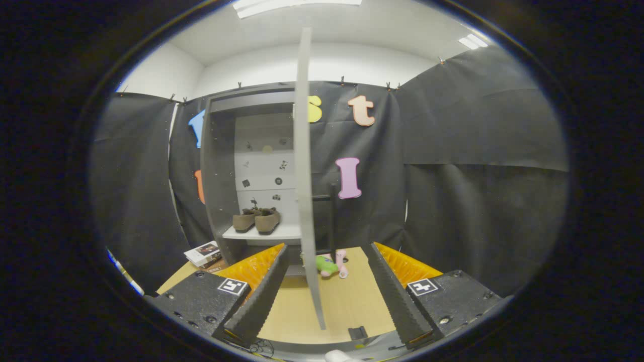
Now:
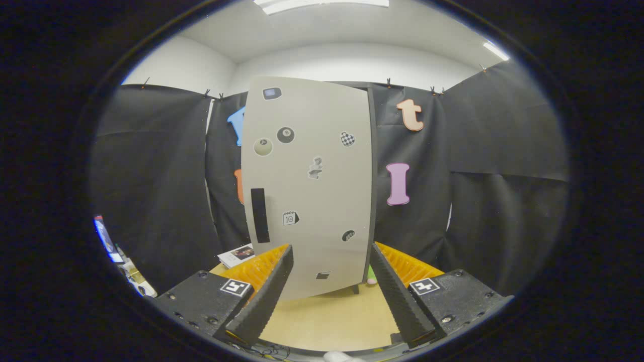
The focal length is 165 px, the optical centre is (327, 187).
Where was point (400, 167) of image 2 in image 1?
[350, 161]
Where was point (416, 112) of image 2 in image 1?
[368, 108]
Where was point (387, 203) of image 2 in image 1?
[338, 197]
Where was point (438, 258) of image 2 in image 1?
[400, 250]
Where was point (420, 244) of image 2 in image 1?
[379, 236]
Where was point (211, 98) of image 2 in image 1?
[176, 102]
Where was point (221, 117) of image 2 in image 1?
[183, 121]
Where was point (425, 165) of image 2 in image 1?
[377, 158]
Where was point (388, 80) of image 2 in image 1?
[342, 78]
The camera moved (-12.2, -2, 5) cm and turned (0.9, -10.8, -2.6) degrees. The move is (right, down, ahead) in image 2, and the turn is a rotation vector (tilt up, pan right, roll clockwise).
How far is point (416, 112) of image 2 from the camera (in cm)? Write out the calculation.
In image 1: (368, 108)
Lens distortion: too large to triangulate
Depth ≈ 101.2 cm
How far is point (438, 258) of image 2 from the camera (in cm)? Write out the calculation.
In image 1: (400, 250)
Lens distortion: too large to triangulate
Depth ≈ 109.1 cm
